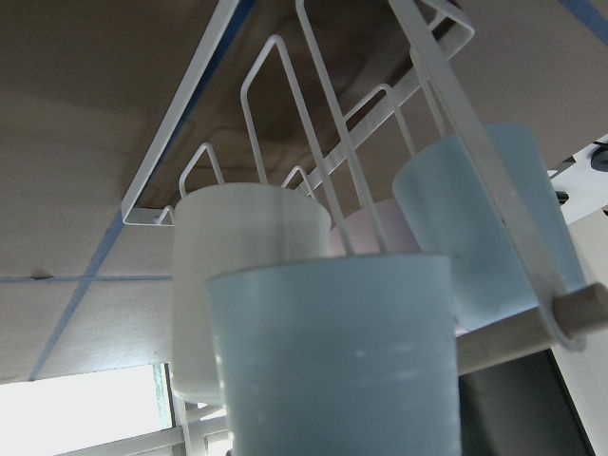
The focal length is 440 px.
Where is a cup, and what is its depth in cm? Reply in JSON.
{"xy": [336, 347], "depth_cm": 9.8}
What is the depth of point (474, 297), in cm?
19.1
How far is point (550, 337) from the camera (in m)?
0.138
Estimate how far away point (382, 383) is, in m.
0.098
